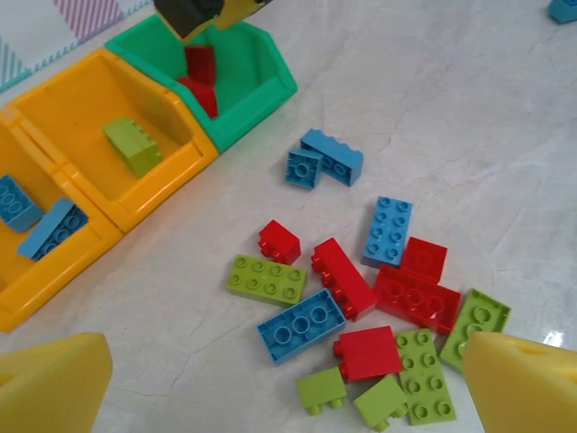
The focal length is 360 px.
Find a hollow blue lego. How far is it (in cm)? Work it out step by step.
Pixel: (315, 317)
Edges: (266, 346), (337, 306)
Span in pixels = sqrt((337 - 266)^2 + (346 - 306)^2) = 81 px
Real span ≈ 6.3 cm
Depth = focal length * real span / span in pixels = 360 * 6.3 / 81 = 28.0 cm
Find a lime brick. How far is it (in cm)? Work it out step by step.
Pixel: (255, 279)
Edges: (230, 273), (303, 289)
Span in pixels = sqrt((303 - 230)^2 + (289 - 273)^2) = 75 px
Real span ≈ 6.4 cm
Depth = focal length * real span / span in pixels = 360 * 6.4 / 75 = 30.7 cm
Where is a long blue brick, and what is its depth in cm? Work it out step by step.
Pixel: (391, 216)
Edges: (370, 229), (406, 239)
Span in pixels = sqrt((406 - 370)^2 + (239 - 229)^2) = 37 px
Real span ≈ 3.1 cm
Depth = focal length * real span / span in pixels = 360 * 3.1 / 37 = 30.2 cm
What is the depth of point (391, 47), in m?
0.462
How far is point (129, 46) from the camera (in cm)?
40.0
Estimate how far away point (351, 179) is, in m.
0.350
